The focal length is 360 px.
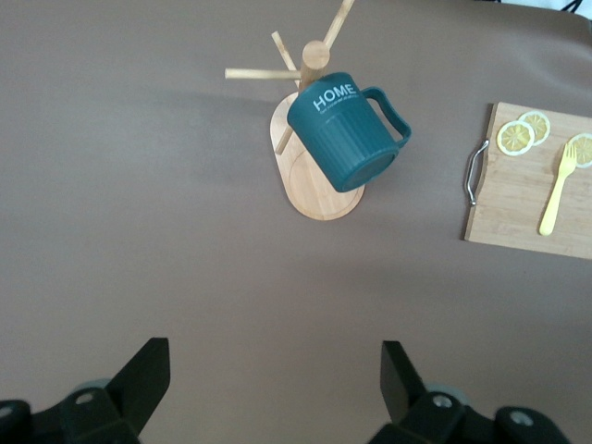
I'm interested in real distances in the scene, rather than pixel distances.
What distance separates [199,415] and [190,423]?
0.076 feet

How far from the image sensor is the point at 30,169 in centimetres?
59.3

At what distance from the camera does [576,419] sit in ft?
2.267

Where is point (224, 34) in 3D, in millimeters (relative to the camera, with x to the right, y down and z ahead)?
(-121, -311, 579)

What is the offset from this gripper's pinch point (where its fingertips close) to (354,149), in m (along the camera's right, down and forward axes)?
(0.063, -0.134, 0.171)

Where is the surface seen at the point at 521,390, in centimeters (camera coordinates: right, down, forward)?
(42.5, 31.5, 67.9)

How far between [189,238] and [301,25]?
400 mm

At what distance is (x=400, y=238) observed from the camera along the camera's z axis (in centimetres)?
63.4

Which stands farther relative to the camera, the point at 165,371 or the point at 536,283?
the point at 536,283

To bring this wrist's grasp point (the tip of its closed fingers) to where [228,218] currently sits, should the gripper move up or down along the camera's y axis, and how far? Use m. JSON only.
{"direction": "up", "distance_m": 0.075}

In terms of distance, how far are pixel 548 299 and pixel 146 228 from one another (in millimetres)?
738

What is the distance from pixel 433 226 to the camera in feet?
2.077

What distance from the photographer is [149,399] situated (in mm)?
131

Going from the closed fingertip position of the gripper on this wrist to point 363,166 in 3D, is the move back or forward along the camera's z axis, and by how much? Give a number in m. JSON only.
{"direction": "forward", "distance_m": 0.174}

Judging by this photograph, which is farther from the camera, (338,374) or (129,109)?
(338,374)

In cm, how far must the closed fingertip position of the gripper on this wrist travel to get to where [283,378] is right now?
54.2

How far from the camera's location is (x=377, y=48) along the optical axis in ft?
1.935

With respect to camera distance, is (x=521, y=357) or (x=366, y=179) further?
(x=521, y=357)

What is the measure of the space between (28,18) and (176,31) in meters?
0.229

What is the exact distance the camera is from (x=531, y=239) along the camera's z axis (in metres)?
0.626

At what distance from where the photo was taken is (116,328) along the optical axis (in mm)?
635

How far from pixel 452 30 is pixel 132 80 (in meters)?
0.533

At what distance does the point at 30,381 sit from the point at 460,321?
0.788 m

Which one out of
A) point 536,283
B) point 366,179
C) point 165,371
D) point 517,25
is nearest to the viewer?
point 165,371

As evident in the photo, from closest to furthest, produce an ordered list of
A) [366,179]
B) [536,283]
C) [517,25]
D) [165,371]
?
[165,371] → [366,179] → [517,25] → [536,283]

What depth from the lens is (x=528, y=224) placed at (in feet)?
2.039

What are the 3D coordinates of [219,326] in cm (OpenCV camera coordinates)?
(-14.2, 18.1, 64.2)
